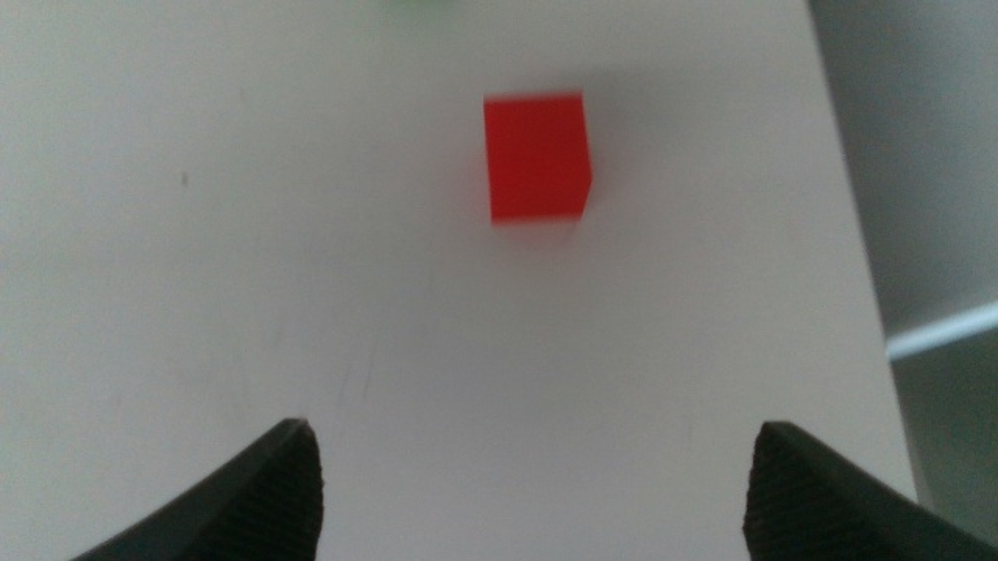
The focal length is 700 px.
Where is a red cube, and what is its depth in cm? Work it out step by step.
Position in the image: (537, 156)
Edges: (534, 93), (543, 222)
Size in the image = √((543 - 534)² + (222 - 93)²) = 129 px
Physical size ≈ 6.6 cm
Depth = focal length × physical size / size in the image = 700 × 6.6 / 129 = 35.8 cm
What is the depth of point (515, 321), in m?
0.36
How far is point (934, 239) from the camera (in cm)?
52.9
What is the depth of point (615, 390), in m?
0.35
